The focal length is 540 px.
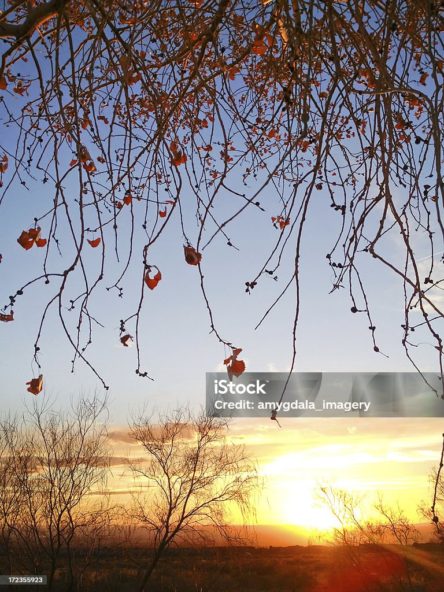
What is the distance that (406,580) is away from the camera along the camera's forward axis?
13422mm

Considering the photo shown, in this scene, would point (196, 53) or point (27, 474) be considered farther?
point (27, 474)

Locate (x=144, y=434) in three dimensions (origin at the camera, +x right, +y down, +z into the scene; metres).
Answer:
(-1.55, 2.77, 10.91)

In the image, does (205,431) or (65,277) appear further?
(205,431)

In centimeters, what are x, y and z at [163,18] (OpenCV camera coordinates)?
(-19, -90, 177)

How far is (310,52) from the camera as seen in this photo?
3.35ft

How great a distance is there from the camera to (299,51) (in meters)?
1.37

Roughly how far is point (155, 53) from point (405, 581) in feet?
47.8

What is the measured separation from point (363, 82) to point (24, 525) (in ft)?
35.8

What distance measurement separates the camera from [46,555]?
12.4 meters

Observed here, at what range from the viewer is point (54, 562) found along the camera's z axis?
10445mm

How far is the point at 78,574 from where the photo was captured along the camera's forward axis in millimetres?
11266

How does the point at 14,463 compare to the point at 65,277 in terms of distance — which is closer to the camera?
the point at 65,277

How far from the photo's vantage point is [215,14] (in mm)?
1302

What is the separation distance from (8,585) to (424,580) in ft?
31.9

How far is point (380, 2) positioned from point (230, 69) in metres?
0.42

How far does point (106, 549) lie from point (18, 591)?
2284mm

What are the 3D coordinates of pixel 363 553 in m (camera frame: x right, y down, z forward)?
(3.57, 6.48, 13.70)

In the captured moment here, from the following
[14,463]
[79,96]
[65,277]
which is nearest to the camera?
[65,277]

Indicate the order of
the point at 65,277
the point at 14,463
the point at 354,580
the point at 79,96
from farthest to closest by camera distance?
the point at 354,580
the point at 14,463
the point at 79,96
the point at 65,277

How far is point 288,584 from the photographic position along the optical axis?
44.4ft

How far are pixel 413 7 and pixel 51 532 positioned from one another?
11411 millimetres

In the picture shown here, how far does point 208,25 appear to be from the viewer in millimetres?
1574
